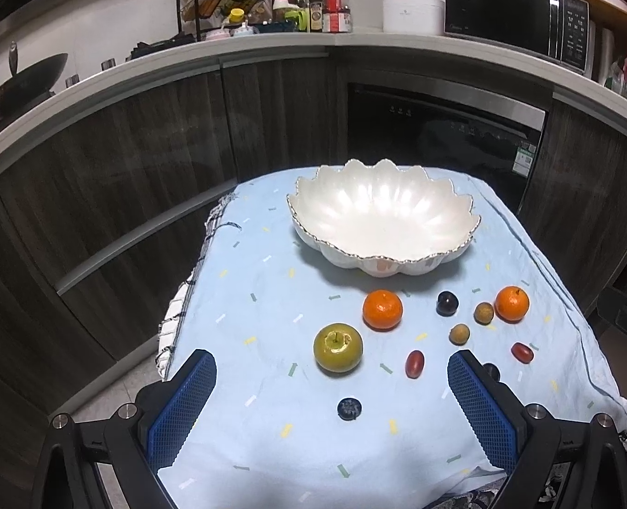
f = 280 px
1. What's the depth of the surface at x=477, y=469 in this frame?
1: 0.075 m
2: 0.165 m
2
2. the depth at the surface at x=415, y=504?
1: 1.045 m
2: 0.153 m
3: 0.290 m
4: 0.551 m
2
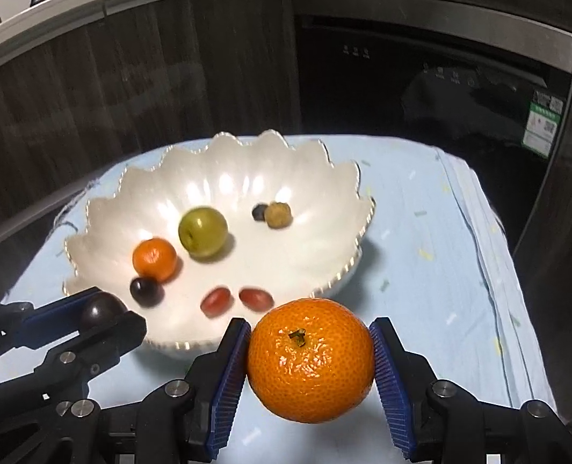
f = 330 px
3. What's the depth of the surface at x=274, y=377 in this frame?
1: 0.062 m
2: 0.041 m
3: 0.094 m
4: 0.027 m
3
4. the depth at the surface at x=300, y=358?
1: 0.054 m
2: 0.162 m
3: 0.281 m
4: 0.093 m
4
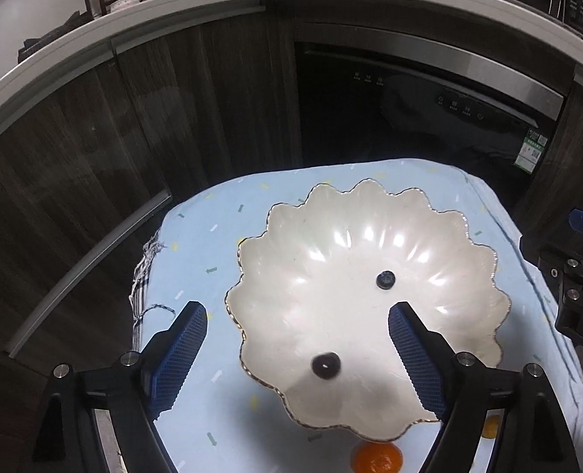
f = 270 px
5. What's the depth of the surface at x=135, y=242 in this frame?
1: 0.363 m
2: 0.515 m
2
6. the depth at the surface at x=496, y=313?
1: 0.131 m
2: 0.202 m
2
